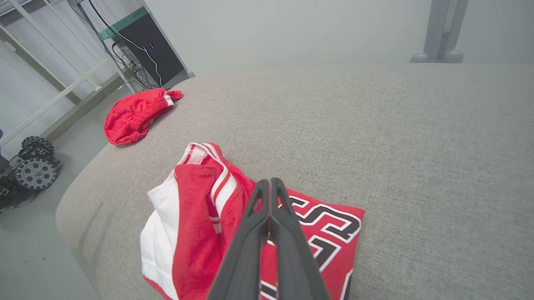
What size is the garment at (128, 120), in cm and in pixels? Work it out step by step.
Physical size ≈ 15.9 cm
Opposite edges: (109, 141), (160, 88)
Size in the image = √((160 − 109)² + (141 − 88)²) = 74 px
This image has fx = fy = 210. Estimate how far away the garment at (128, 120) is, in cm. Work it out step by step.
Distance from the camera = focal length × physical size ÷ size in the image = 210 × 15.9 ÷ 74 = 45.1 cm
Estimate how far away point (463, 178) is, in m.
0.171
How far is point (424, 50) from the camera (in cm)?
51.9
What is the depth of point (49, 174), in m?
1.214
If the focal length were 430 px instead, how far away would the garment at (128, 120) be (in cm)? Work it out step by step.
Distance from the camera = focal length × physical size ÷ size in the image = 430 × 15.9 ÷ 74 = 92.4 cm
